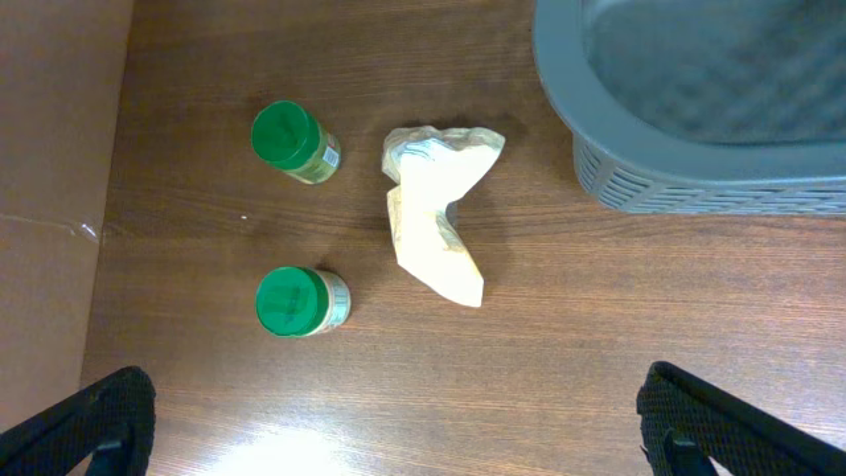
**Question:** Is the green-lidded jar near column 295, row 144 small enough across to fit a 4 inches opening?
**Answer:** yes

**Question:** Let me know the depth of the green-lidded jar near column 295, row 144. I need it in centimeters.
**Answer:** 42.5 centimeters

